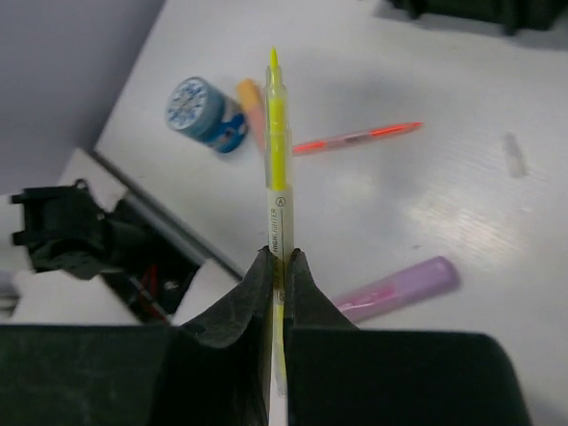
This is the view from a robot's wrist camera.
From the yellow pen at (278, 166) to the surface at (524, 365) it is 23.5 cm.
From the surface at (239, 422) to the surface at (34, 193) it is 39.5 cm.
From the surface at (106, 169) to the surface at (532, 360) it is 59.5 cm.
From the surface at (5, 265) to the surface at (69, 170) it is 32.8 cm.
